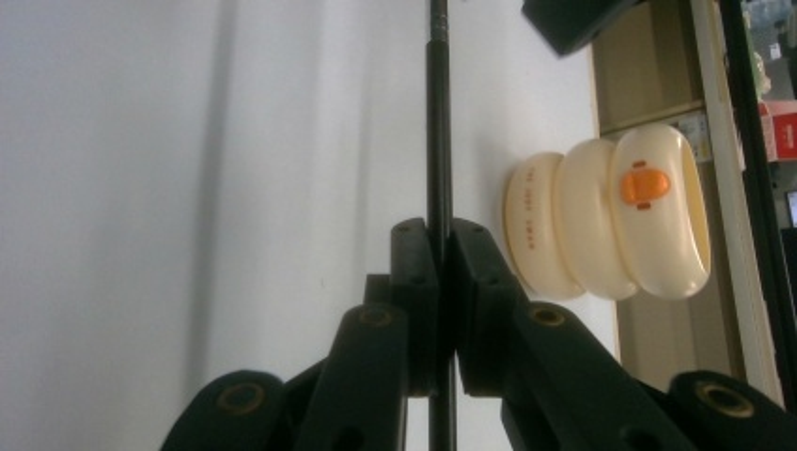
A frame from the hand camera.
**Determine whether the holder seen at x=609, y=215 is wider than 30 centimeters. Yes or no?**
no

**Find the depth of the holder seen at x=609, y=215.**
about 215 millimeters

